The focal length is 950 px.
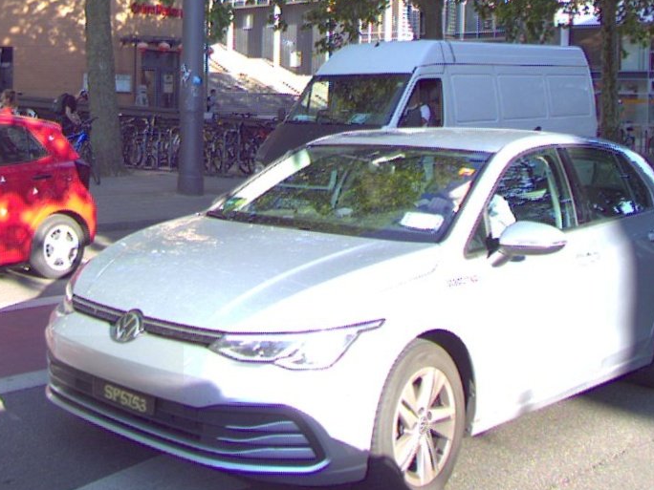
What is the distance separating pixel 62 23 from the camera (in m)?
42.5

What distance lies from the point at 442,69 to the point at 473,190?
329 inches

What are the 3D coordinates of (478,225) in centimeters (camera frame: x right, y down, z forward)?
(62, -9, 433)

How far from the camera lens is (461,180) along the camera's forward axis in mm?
5222

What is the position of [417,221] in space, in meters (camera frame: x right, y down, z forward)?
(0.39, -0.11, 4.58)

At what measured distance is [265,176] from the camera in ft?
17.6

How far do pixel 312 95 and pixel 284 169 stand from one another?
789 centimetres

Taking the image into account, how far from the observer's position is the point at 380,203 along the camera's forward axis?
576cm

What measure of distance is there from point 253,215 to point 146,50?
47628 millimetres

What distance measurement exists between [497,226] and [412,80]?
750 cm

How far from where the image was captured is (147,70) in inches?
1934

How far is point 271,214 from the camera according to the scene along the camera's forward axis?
4797mm

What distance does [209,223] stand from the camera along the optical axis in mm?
4639

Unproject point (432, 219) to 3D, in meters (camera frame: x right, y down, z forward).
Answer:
(0.44, -0.12, 4.46)

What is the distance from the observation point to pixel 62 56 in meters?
42.7

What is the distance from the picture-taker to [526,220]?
16.6 feet

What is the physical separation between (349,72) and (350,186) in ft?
23.0

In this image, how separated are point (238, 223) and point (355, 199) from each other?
4.62 feet
